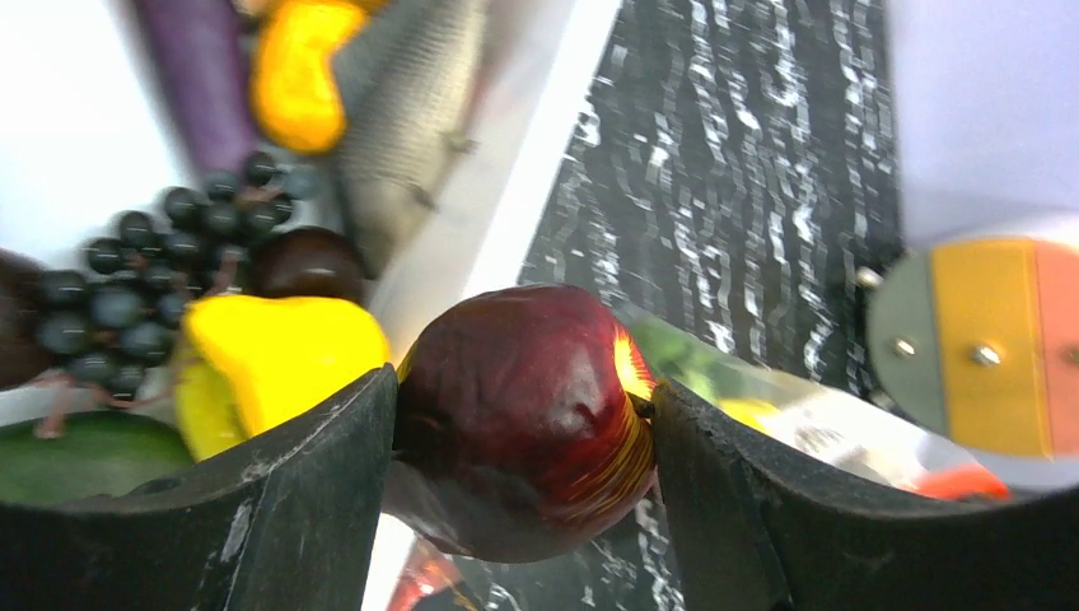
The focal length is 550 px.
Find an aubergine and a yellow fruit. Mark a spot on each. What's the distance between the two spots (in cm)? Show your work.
Aubergine: at (192, 28), depth ≈ 26.3 cm
Yellow fruit: at (290, 346), depth ≈ 23.0 cm
Gap across the image ≈ 16.4 cm
Depth gap = 26.3 - 23.0 = 3.3 cm
Distance = √(gap across the image² + depth gap²) = √(16.4² + 3.3²) = 16.7 cm
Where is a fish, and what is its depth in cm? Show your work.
Position in the image: (406, 64)
Edge pixels: (344, 134), (473, 141)
Apparent span = √((473 - 344)² + (141 - 134)²) = 129 px
True span ≈ 7.0 cm
Distance from the camera = focal length × true span / apparent span = 550 × 7.0 / 129 = 29.8 cm
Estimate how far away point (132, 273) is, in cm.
25.2
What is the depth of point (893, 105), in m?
0.729
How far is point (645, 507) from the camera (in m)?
0.488
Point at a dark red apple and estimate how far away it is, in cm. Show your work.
Position in the image: (522, 467)
Edge pixels: (519, 287), (519, 561)
Apparent span = 561 - 287 = 274 px
True span ≈ 6.7 cm
Distance from the camera = focal length × true span / apparent span = 550 × 6.7 / 274 = 13.4 cm
